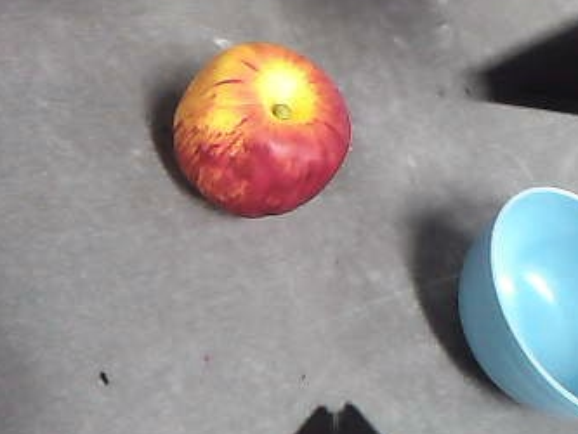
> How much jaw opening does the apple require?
0.076 metres.
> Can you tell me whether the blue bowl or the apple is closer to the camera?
The apple.
